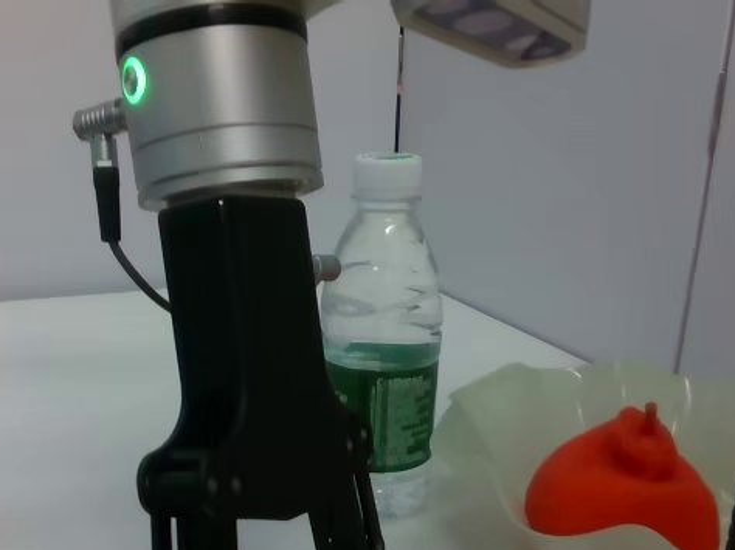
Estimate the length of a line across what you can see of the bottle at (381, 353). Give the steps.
Real size: about 17.6 cm
Endpoints: (381, 154), (381, 516)
Size in pixels = 516 - 154 = 362 px
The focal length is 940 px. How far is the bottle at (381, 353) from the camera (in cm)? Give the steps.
Distance = focal length * real size / size in pixels = 940 * 17.6 / 362 = 45.7 cm
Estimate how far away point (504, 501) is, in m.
0.38
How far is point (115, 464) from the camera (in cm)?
52.9
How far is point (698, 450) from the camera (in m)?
0.51
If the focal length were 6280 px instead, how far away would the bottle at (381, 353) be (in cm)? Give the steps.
Distance = focal length * real size / size in pixels = 6280 * 17.6 / 362 = 305.3 cm
